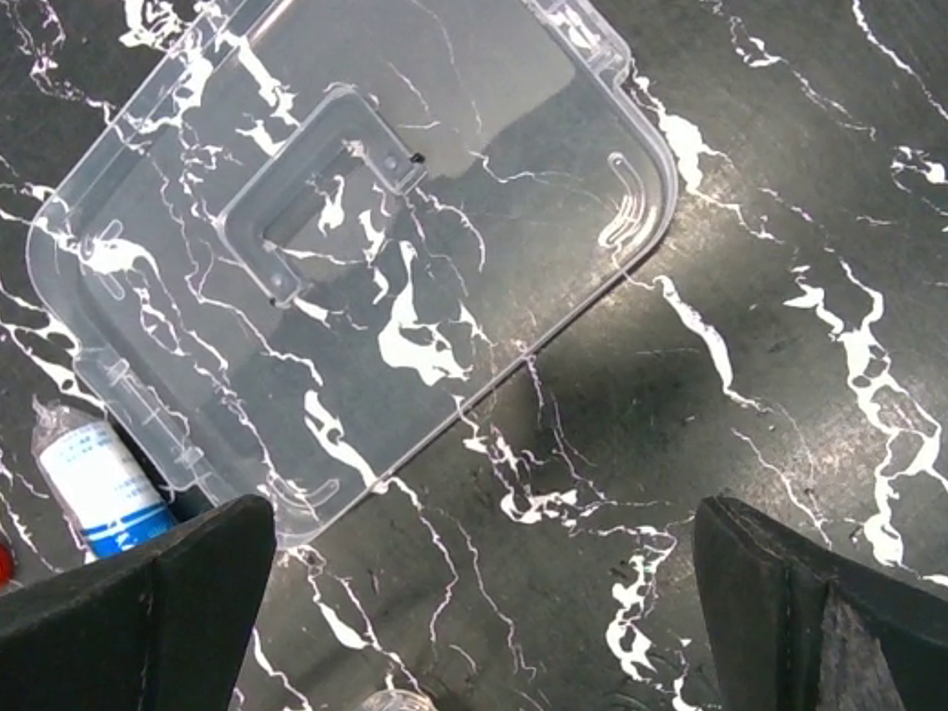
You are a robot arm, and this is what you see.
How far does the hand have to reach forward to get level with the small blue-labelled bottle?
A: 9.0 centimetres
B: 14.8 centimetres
A: 9.0 centimetres
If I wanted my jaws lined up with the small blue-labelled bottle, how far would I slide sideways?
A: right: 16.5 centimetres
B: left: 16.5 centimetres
B: left: 16.5 centimetres
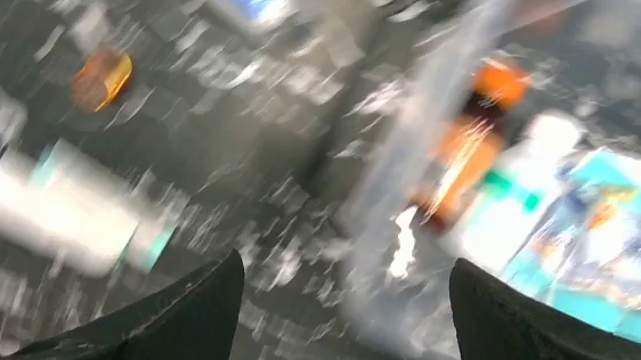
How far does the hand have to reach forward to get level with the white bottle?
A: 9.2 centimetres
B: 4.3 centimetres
A: 9.2 centimetres
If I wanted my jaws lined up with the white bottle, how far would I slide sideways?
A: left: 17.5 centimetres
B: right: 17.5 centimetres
A: left: 17.5 centimetres
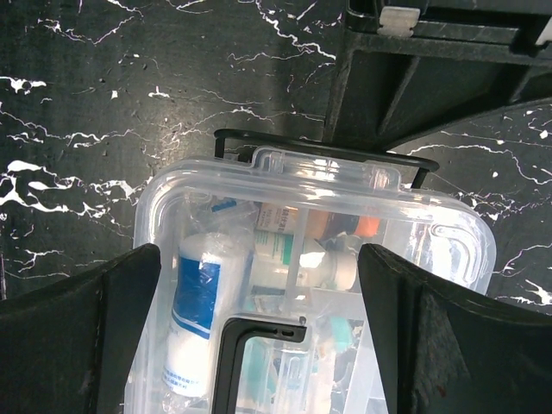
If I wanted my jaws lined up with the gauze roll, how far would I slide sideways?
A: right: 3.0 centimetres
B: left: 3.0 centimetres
B: left: 3.0 centimetres
